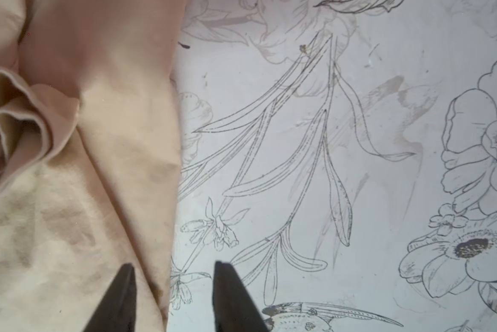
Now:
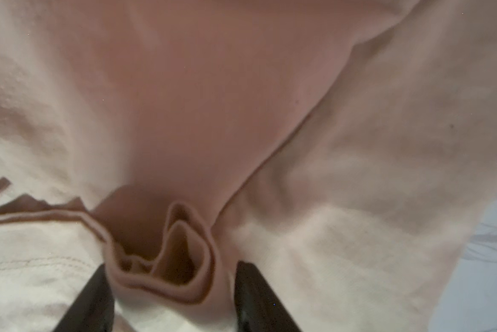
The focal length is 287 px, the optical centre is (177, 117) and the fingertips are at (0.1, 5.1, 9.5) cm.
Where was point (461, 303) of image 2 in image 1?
[226, 82]
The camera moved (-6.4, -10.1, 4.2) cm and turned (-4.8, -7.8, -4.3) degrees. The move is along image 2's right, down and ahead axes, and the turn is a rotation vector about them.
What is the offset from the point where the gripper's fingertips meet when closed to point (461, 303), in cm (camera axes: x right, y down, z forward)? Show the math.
Same point in image 1: (226, 82)
Lens distortion: small
Corrected for the turn = (226, 82) rotated by (4.8, 7.8, 4.3) degrees = (272, 61)
Shift in y = 61 − 303 = -242 px
Pixels from centre = 61 − 117 = -56 px
Depth = (focal length × move down − pixels from centre × move ahead) / shift = (287 × (-10.1) − (-56) × 4.2) / (-242) = (-2898.7 − (-235.2)) / (-242) = -2663.5 / (-242) = 11.0 cm
Right of the camera ≈ 10.9 cm
Down from the camera ≈ 6.6 cm
From the fingertips = (right, down, depth) − fingertips = (10.9, 6.6, 11.0) − (0.1, 5.1, 9.5) = (10.8, 1.5, 1.5) cm
Would the fingertips close on that exact spot? no
